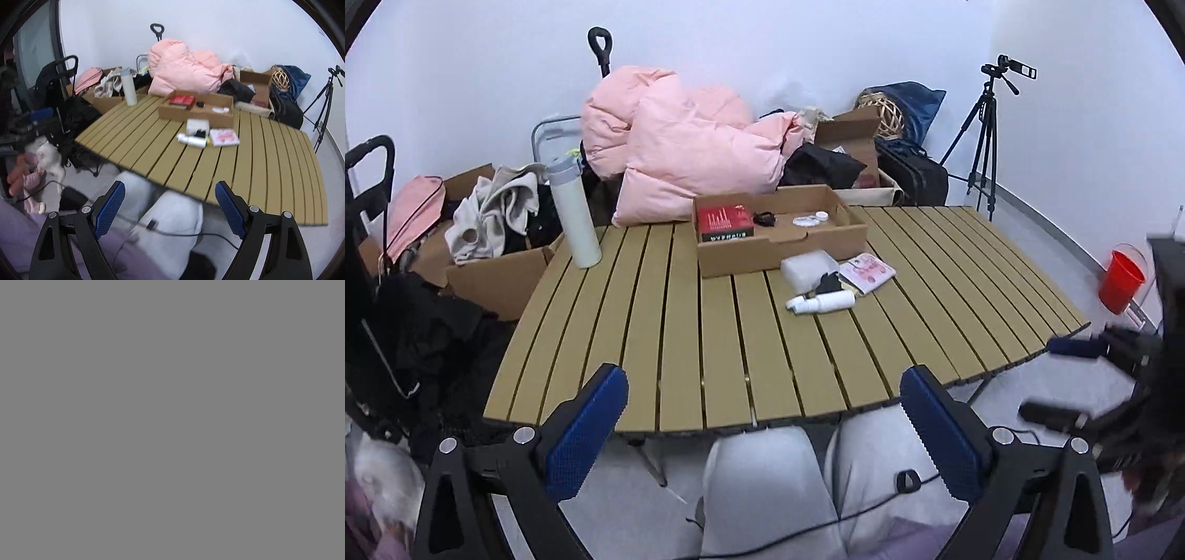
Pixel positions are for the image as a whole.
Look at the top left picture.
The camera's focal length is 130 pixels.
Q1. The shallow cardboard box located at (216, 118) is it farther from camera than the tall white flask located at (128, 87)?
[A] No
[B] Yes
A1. [A]

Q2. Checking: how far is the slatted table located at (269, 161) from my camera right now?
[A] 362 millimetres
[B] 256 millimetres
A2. [A]

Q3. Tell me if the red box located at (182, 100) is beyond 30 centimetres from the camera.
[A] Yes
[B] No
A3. [A]

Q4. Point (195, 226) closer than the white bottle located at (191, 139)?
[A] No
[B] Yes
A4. [B]

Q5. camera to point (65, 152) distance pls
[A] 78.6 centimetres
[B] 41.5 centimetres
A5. [A]

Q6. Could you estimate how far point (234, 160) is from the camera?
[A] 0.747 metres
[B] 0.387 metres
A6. [B]

